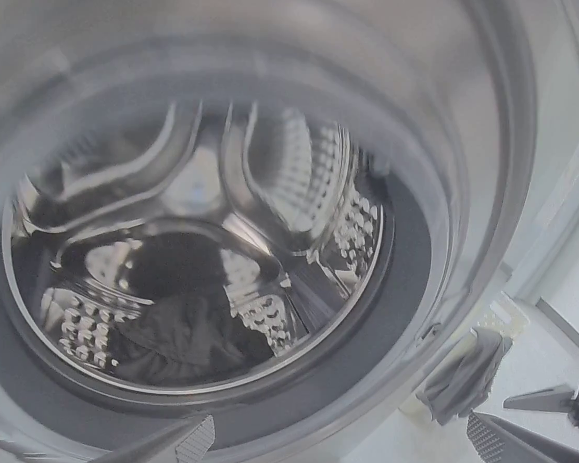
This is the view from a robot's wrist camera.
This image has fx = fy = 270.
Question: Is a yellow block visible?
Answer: no

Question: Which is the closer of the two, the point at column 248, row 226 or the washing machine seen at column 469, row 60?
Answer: the washing machine seen at column 469, row 60

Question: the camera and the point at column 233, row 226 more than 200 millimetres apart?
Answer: yes

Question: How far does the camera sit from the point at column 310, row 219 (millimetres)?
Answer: about 492 millimetres

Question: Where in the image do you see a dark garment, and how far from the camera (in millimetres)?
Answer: column 183, row 323, 371 millimetres

